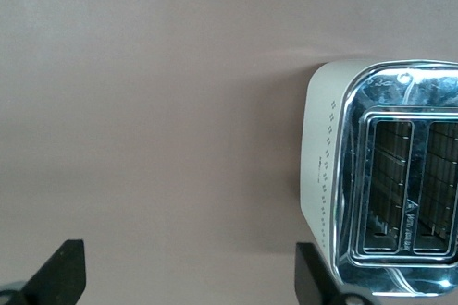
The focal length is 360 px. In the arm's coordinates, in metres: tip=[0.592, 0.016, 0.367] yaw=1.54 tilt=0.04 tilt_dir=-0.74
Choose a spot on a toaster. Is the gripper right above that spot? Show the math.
Toaster: at (398, 143)
Where the gripper would land: (214, 123)
Offset right in the picture ≈ 0.191 m
Offset up in the picture ≈ 0.003 m
Picture right, in the arm's axes = (cos(yaw), sin(yaw)) = (cos(1.54), sin(1.54)) = (0.031, 1.000)
Picture up, in the arm's axes = (-sin(yaw), cos(yaw)) = (-1.000, 0.031)
Move = offset right * picture right + offset up * picture up = 0.191 * (0.031, 1.000) + 0.003 * (-1.000, 0.031) = (0.003, 0.191) m
Target = tip + move = (0.592, 0.016) + (0.003, 0.191) = (0.595, 0.207) m
Length of the move = sqrt(0.003^2 + 0.191^2) = 0.191 m
Lined up (within 0.02 m)? 0.191 >= 0.02, so no
